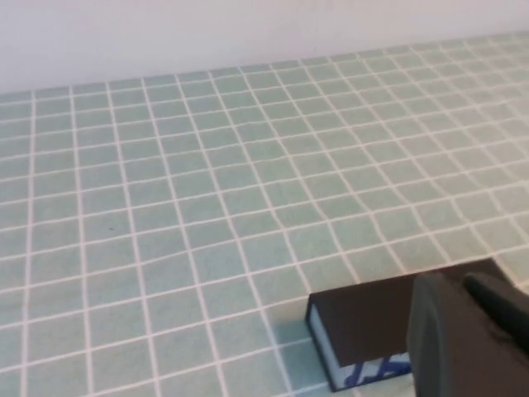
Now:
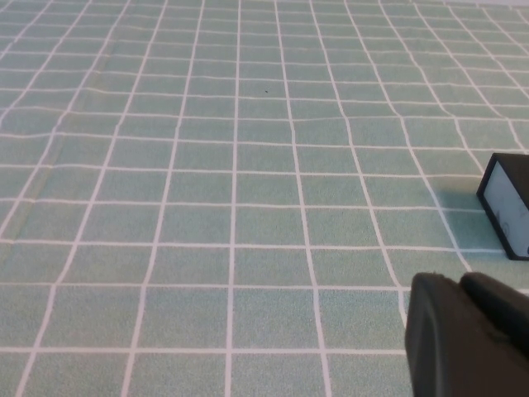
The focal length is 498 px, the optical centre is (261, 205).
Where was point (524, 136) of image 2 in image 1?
[342, 235]
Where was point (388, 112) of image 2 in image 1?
[227, 231]
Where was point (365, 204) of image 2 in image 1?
[213, 359]
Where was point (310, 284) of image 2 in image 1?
out of view
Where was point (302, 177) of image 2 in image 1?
[153, 339]
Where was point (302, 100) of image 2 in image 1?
[148, 233]
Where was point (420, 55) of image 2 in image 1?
[251, 146]
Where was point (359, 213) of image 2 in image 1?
[209, 372]
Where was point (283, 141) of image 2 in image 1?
[132, 296]
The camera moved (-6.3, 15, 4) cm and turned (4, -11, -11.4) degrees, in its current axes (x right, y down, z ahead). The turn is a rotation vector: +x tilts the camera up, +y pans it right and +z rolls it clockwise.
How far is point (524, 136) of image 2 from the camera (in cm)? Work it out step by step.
In image 1: (342, 235)
Lens distortion: small
With the camera's turn undone = (342, 235) rotated by (-4, 11, 11.4) degrees = (433, 299)
Disparity in y = 299 - 136 = 163 px
Pixels from centre = 299 - 205 = 94 px
Depth = (focal length * move down - pixels from centre * move ahead) / disparity = (498 * 15 - 94 * 4) / 163 = (7470 - 376) / 163 = 7094 / 163 = 43.5 cm
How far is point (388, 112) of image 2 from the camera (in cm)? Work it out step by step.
In image 1: (227, 231)
Lens distortion: small
With the camera's turn undone = (227, 231) rotated by (-4, 11, 11.4) degrees = (314, 268)
Disparity in y = 268 - 112 = 156 px
Pixels from centre = 268 - 205 = 63 px
Depth = (focal length * move down - pixels from centre * move ahead) / disparity = (498 * 15 - 63 * 4) / 156 = (7470 - 252) / 156 = 7218 / 156 = 46.3 cm
